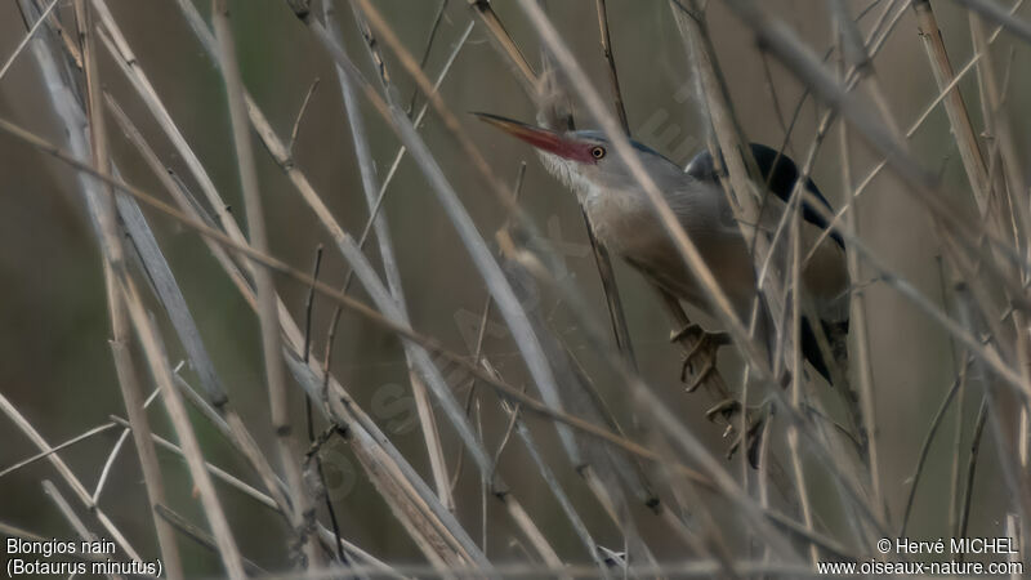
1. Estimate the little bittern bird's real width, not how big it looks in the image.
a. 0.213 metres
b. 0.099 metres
b
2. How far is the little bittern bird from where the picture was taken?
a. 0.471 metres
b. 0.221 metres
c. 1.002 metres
c
